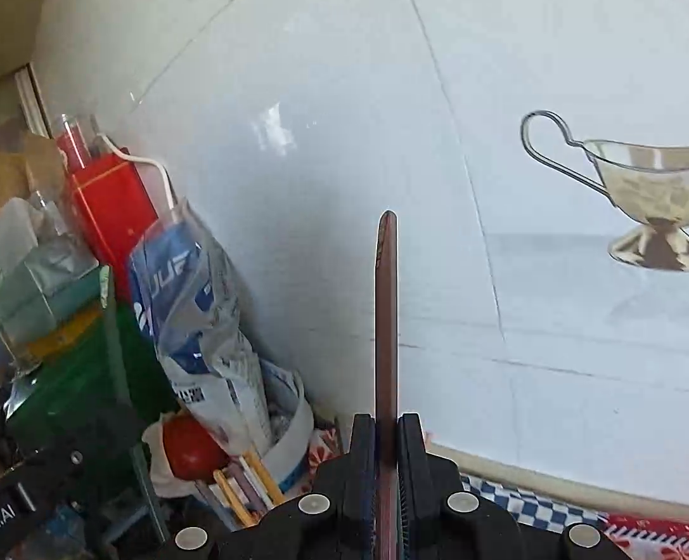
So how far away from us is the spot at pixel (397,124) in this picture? Approx. 207 mm.
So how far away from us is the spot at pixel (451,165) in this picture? Approx. 200 mm.
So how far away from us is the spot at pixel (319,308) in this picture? Approx. 358 mm.
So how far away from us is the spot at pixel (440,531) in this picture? Approx. 66 mm.
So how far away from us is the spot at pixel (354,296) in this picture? Approx. 316 mm.
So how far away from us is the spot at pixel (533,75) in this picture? Approx. 145 mm.
